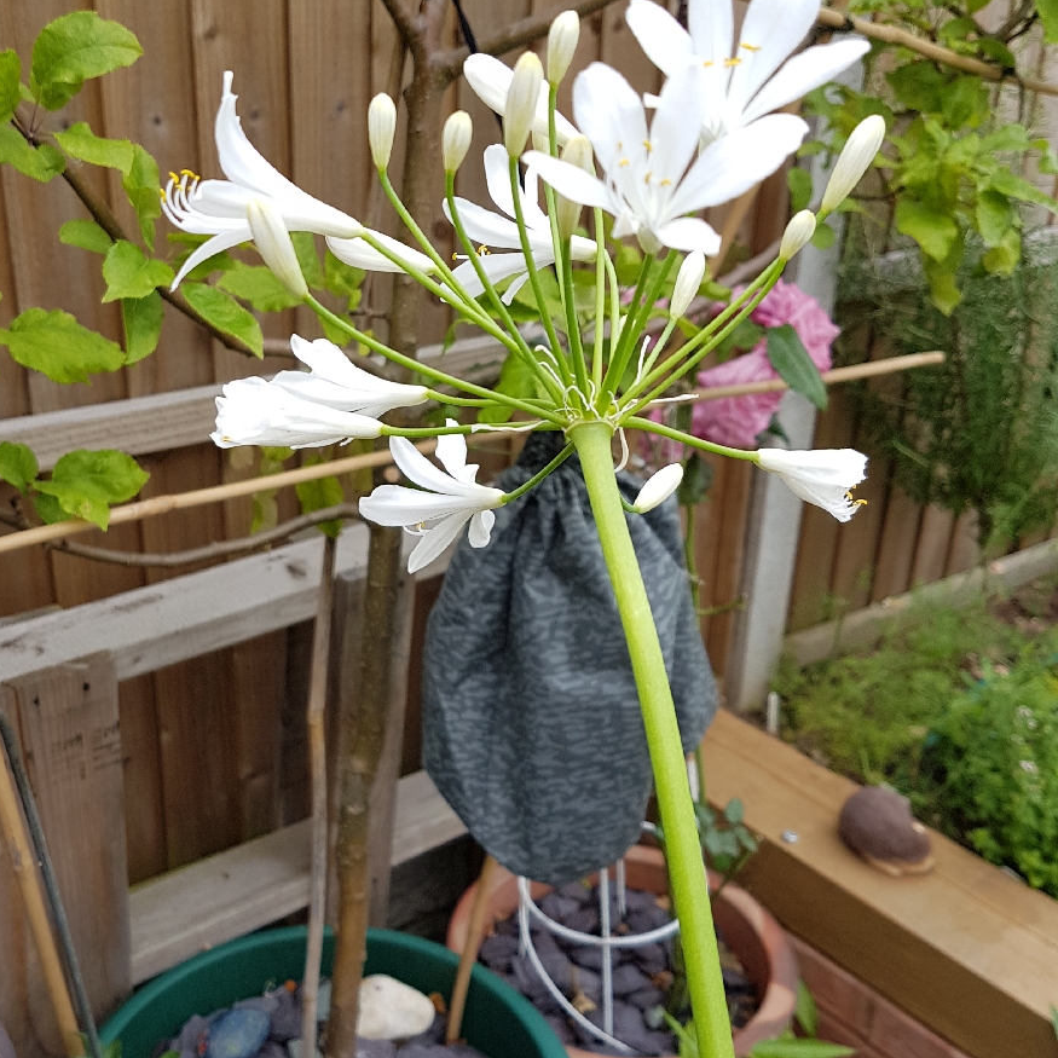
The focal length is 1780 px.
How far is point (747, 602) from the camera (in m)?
1.97
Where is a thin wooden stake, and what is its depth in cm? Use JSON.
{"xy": [317, 822], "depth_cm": 139.8}
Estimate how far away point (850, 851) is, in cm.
171.9
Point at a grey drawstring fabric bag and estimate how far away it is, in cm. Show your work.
Pixel: (553, 676)
Edge pixels: (537, 879), (561, 437)
Size in the image = √((561 - 537)² + (879 - 437)²) = 443 px
Physical size ≈ 31.2 cm
Depth = focal length × physical size / size in the image = 1780 × 31.2 / 443 = 125.4 cm
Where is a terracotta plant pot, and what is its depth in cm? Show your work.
Pixel: (733, 929)
Edge pixels: (449, 944), (796, 987)
Size in the image = √((796 - 449)² + (987 - 944)²) = 350 px
Physical size ≈ 32.1 cm
Depth = focal length × physical size / size in the image = 1780 × 32.1 / 350 = 163.3 cm
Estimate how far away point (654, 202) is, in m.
0.72
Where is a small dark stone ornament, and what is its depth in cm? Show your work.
Pixel: (885, 831)
Edge pixels: (849, 797), (929, 871)
Size in the image = √((929 - 849)² + (871 - 797)²) = 109 px
Physical size ≈ 10.2 cm
Depth = focal length × physical size / size in the image = 1780 × 10.2 / 109 = 166.6 cm
